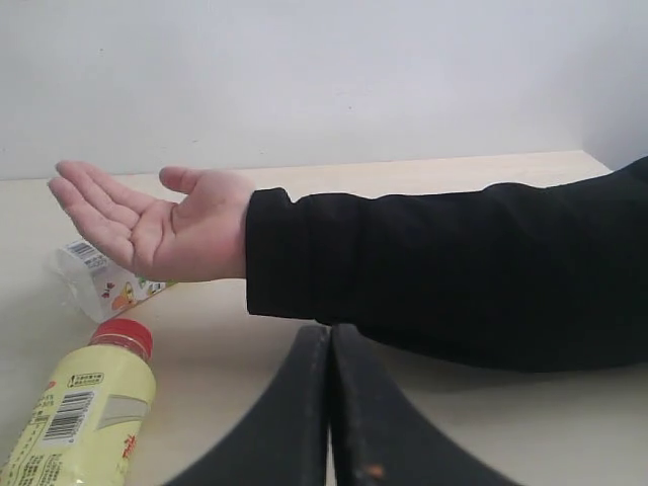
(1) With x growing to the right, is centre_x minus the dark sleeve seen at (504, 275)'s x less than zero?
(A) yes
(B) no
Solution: (A)
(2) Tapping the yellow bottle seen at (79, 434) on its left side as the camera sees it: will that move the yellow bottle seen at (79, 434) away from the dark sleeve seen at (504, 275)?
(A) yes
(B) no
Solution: (B)
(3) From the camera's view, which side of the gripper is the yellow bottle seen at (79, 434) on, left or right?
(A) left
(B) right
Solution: (A)
